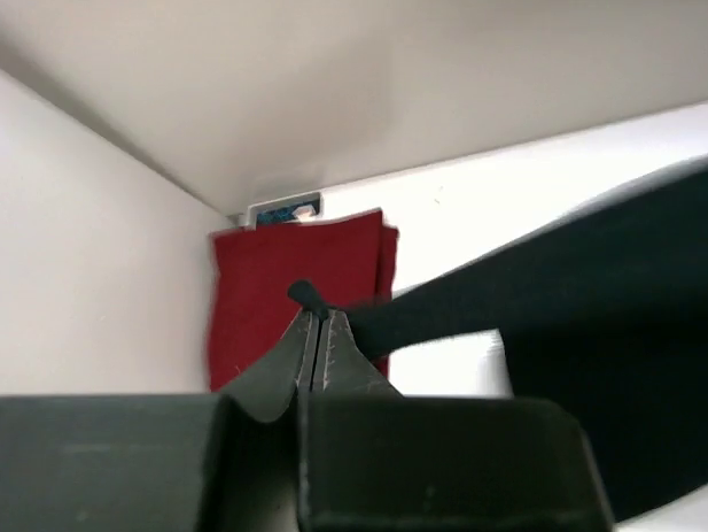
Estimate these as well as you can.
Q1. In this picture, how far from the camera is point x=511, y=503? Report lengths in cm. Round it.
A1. 3 centimetres

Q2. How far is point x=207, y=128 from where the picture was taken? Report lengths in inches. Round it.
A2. 20 inches

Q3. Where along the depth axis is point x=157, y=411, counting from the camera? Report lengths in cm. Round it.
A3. 3 centimetres

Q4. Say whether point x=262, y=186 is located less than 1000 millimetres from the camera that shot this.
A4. yes

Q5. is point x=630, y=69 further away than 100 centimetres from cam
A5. no

